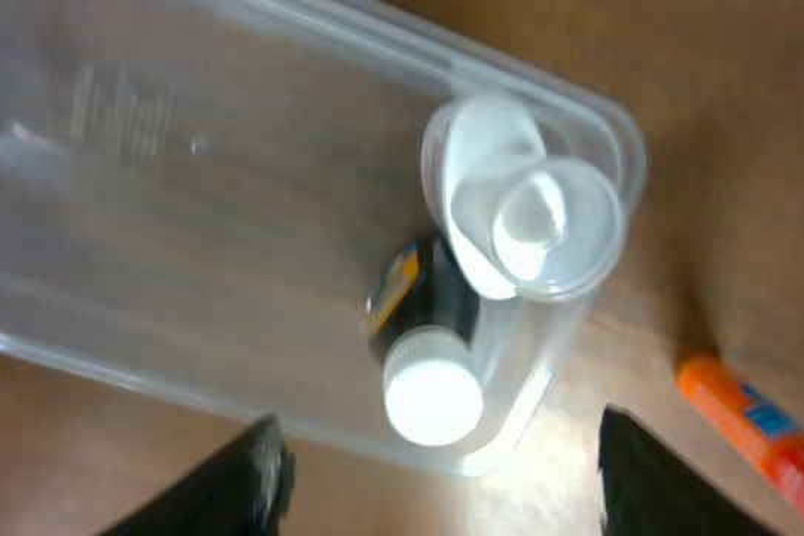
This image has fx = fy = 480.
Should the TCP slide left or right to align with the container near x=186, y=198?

left

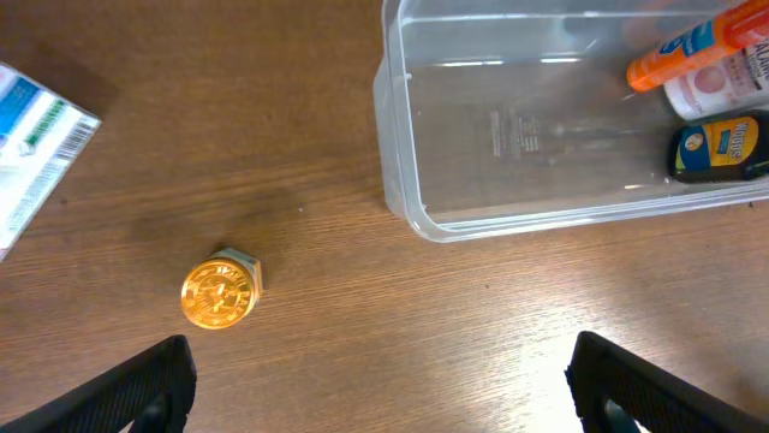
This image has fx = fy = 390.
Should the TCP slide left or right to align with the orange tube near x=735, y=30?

right

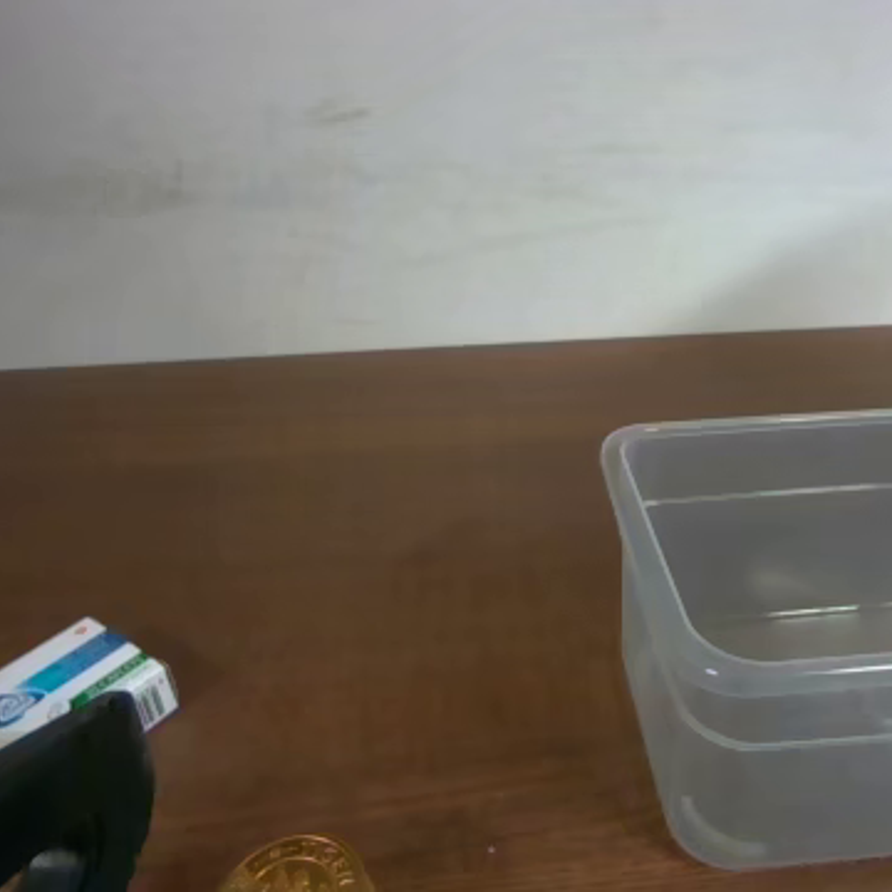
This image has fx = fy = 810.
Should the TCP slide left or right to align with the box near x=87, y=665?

left

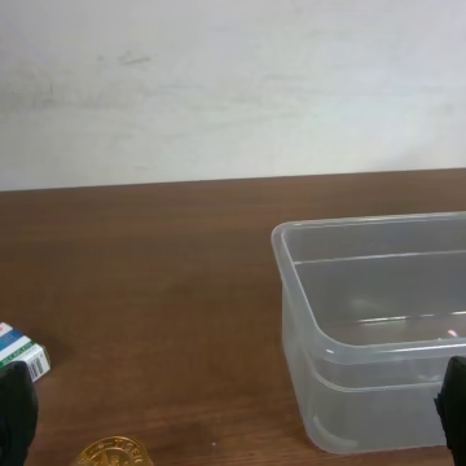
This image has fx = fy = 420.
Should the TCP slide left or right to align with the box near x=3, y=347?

left

